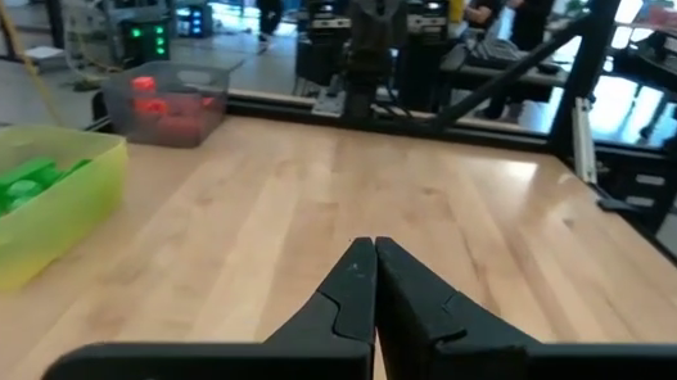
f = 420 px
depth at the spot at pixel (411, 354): 0.07 m
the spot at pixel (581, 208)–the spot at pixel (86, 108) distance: 3.57 m
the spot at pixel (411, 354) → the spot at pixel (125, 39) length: 5.20 m
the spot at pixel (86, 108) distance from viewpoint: 3.22 m
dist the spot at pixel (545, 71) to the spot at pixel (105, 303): 1.16 m
